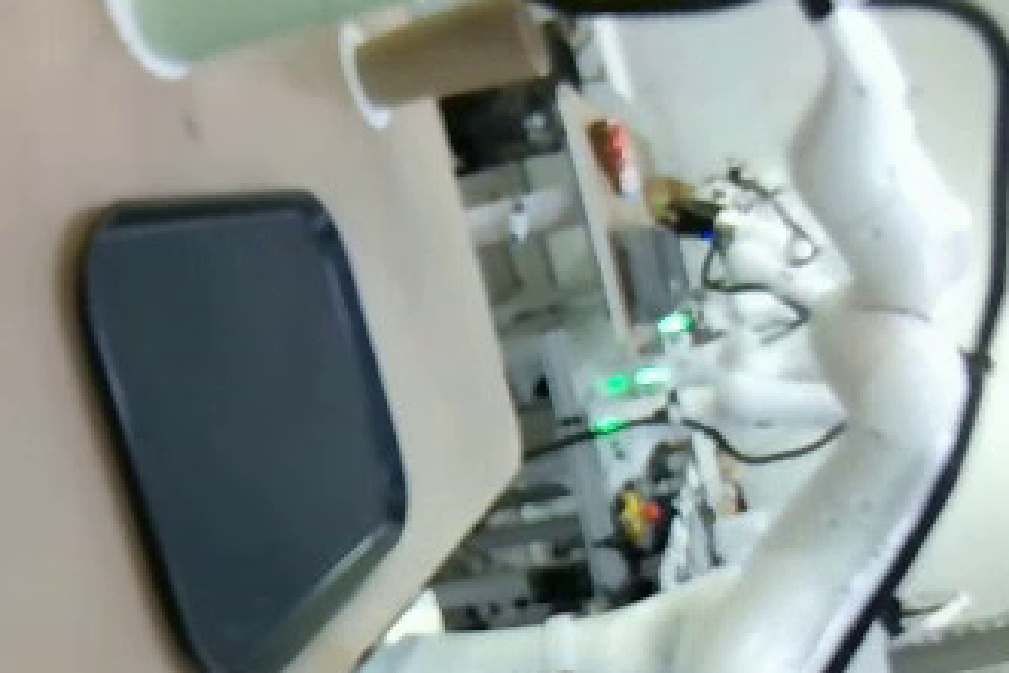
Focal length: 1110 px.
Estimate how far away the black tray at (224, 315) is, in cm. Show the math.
Actual span ≈ 26.2 cm
Opposite edges: (187, 201), (313, 634)
Span in pixels = √((313 − 187)² + (634 − 201)²) = 451 px
Distance from the camera = focal length × actual span ÷ span in pixels = 1110 × 26.2 ÷ 451 = 64.5 cm
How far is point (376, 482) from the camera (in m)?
0.805
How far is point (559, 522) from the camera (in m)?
2.804
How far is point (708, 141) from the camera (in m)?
4.573
